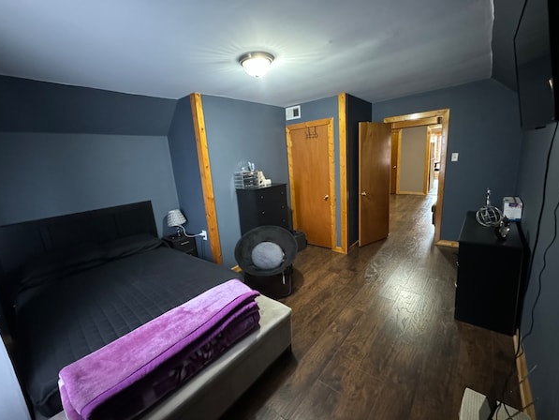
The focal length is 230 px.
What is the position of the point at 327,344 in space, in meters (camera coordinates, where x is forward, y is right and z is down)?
(1.87, 0.38, 1.08)

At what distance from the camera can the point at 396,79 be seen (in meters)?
2.60

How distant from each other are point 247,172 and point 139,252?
162 centimetres

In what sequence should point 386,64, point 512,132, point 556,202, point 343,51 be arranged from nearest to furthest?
point 556,202 < point 343,51 < point 386,64 < point 512,132

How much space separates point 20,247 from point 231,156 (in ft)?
7.54

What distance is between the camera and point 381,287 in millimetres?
2604

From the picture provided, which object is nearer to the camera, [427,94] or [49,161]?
[49,161]

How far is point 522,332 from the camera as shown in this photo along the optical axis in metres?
1.68

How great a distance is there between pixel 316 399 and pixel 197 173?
2539 millimetres

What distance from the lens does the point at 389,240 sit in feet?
13.0

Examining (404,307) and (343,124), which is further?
(343,124)

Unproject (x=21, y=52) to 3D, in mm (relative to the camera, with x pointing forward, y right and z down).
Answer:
(1505, -1665, -1015)

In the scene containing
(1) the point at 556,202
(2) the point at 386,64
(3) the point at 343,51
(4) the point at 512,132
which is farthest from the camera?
(4) the point at 512,132

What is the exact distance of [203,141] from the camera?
2754mm

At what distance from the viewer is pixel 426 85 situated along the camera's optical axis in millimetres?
3001

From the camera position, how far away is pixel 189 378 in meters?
1.19

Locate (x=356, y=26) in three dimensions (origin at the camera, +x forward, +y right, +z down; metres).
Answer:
(1.47, 0.48, -1.15)

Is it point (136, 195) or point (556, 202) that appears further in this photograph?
point (136, 195)

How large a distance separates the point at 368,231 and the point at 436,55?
247 centimetres

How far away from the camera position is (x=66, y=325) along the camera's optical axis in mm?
1561

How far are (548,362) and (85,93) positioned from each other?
3875mm

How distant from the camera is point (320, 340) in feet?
6.26

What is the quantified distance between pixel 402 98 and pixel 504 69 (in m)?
1.35
